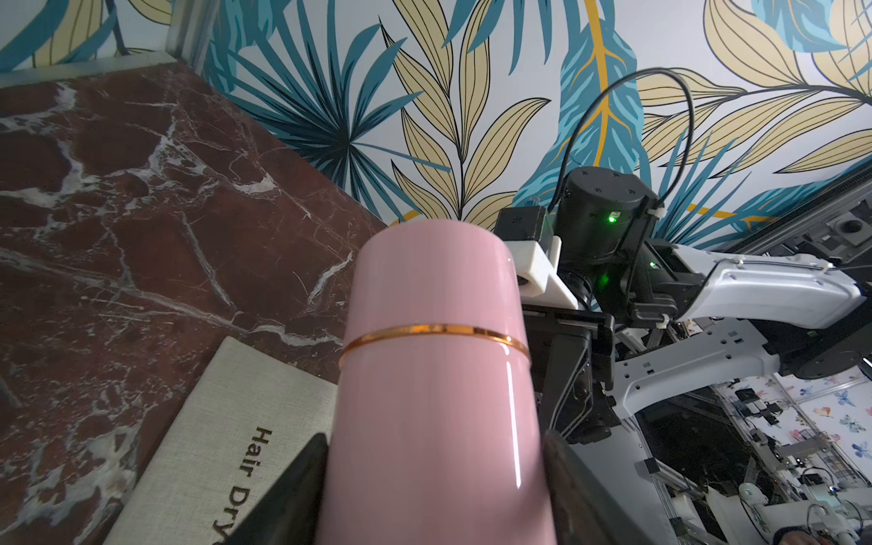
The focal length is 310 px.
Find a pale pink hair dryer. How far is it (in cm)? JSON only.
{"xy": [437, 472], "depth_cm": 6.4}
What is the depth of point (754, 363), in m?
0.373
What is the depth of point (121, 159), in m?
0.318
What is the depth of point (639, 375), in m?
0.431
